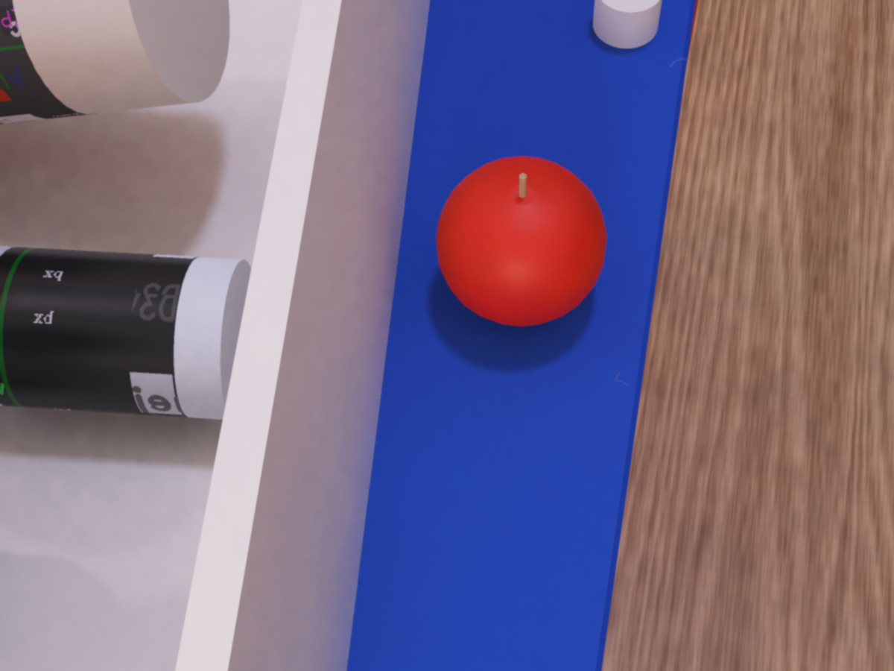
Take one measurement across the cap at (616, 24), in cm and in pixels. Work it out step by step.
Actual span: about 2.6 cm
Endpoints: (593, 24), (658, 24)
Apparent span = 658 - 593 = 65 px
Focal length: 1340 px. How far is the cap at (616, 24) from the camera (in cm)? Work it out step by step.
Depth = focal length * actual span / apparent span = 1340 * 2.6 / 65 = 53.6 cm
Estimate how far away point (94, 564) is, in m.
0.44
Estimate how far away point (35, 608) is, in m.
0.43
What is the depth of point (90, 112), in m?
0.46
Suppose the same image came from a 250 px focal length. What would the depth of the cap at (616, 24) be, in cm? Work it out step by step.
Depth = focal length * actual span / apparent span = 250 * 2.6 / 65 = 10.0 cm
